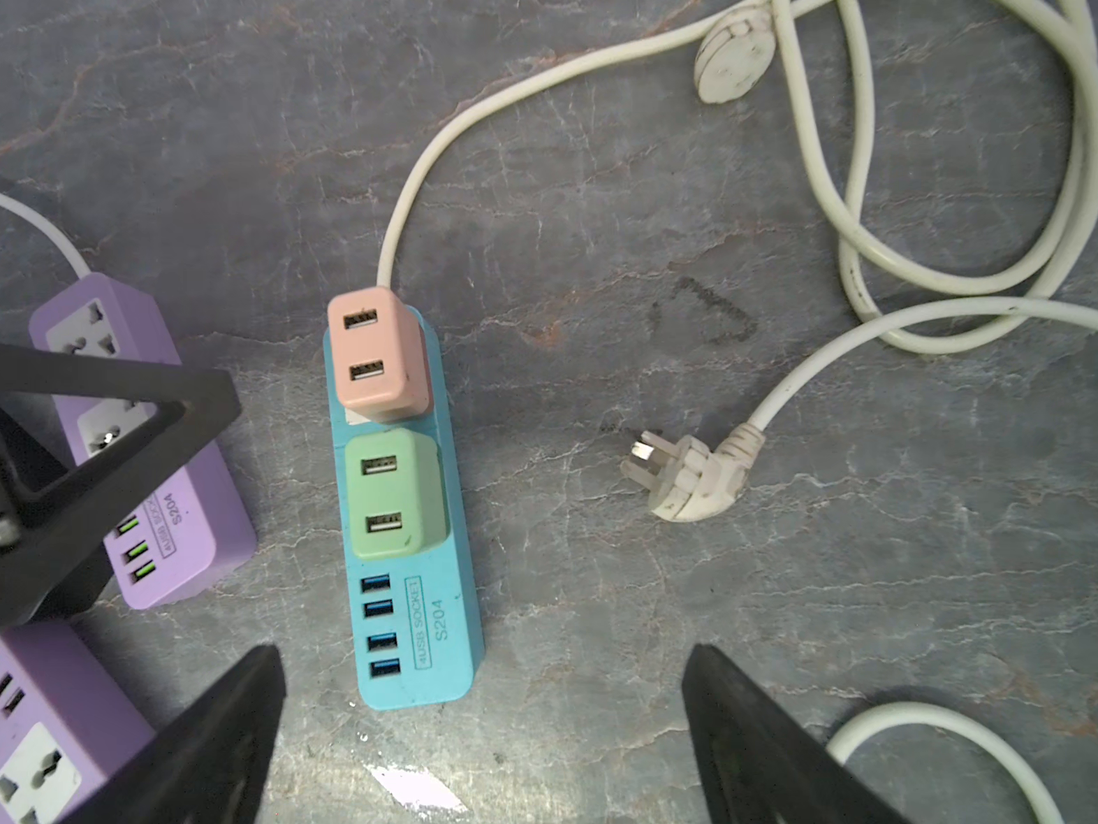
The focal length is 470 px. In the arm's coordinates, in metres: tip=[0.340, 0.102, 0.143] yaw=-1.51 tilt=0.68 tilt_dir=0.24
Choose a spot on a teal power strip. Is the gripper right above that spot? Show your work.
Teal power strip: at (420, 641)
Where the gripper would land: (516, 578)
Error right in the image ≈ -0.038 m
Error up in the image ≈ -0.020 m
Image right, in the arm's axes = (cos(yaw), sin(yaw)) = (cos(-1.51), sin(-1.51)) = (0.061, -0.998)
Image up, in the arm's axes = (-sin(yaw), cos(yaw)) = (0.998, 0.061)
Move = error right · image right + error up · image up = -0.038 · (0.061, -0.998) + (-0.020) · (0.998, 0.061) = (-0.022, 0.037) m
Target = tip + move = (0.340, 0.102) + (-0.022, 0.037) = (0.318, 0.139) m
Distance to move = √((-0.022)² + 0.037²) = 0.043 m
Lined up (within 0.02 m)? 0.043 ≥ 0.02, so no
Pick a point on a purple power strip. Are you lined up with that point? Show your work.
Purple power strip: at (34, 723)
Where the gripper would land: (516, 578)
Error right in the image ≈ -0.213 m
Error up in the image ≈ -0.056 m
Image right, in the arm's axes = (cos(yaw), sin(yaw)) = (cos(-1.51), sin(-1.51)) = (0.061, -0.998)
Image up, in the arm's axes = (-sin(yaw), cos(yaw)) = (0.998, 0.061)
Move = error right · image right + error up · image up = -0.213 · (0.061, -0.998) + (-0.056) · (0.998, 0.061) = (-0.069, 0.209) m
Target = tip + move = (0.340, 0.102) + (-0.069, 0.209) = (0.271, 0.311) m
Distance to move = √((-0.069)² + 0.209²) = 0.220 m
Lined up (within 0.02 m)? 0.220 ≥ 0.02, so no
